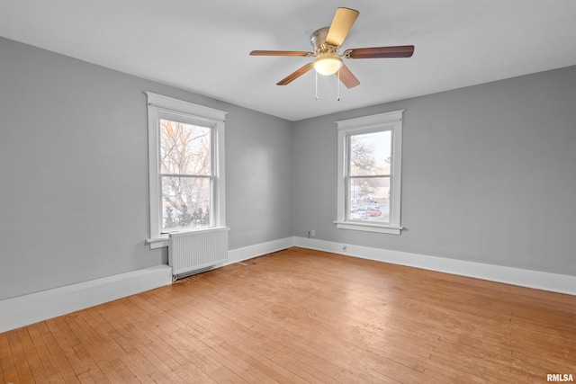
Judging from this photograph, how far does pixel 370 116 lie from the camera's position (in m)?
4.64

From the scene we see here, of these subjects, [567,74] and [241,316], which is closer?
[241,316]

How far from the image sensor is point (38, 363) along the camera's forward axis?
1943 millimetres

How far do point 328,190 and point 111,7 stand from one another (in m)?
4.21

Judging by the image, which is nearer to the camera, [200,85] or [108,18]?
[108,18]

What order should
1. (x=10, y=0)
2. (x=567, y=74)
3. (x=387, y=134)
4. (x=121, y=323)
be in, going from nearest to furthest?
1. (x=10, y=0)
2. (x=121, y=323)
3. (x=567, y=74)
4. (x=387, y=134)

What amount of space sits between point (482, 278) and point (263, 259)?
3.45 metres

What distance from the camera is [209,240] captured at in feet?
13.2

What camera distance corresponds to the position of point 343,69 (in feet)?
8.33

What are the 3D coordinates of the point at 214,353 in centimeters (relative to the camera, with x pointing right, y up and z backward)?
(-59, -131, -206)

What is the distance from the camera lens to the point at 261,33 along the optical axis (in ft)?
7.91

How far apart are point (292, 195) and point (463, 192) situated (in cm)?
325

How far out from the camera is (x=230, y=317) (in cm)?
264

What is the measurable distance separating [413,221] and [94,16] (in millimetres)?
4749

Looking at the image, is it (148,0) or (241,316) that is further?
(241,316)

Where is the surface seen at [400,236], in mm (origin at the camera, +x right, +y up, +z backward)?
(1935, -777, -4395)

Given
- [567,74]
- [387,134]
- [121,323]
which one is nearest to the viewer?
[121,323]

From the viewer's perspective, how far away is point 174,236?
360 centimetres

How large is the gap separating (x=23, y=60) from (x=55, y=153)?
3.06ft

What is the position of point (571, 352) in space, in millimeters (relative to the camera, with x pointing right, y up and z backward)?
(2281, -1291, -2051)

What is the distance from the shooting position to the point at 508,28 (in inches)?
92.8

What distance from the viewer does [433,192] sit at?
4.10 metres

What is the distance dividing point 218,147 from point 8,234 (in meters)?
2.65
